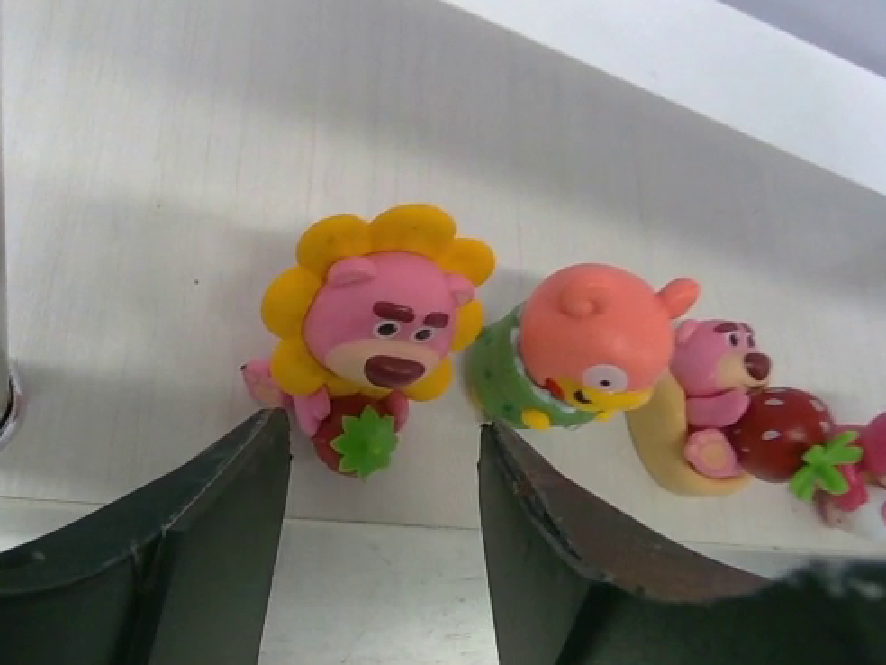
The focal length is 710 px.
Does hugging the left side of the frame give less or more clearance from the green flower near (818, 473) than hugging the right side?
more
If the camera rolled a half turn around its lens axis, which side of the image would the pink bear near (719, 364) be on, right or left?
left
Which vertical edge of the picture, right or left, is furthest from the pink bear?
left
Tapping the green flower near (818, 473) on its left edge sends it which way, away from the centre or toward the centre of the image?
away from the centre
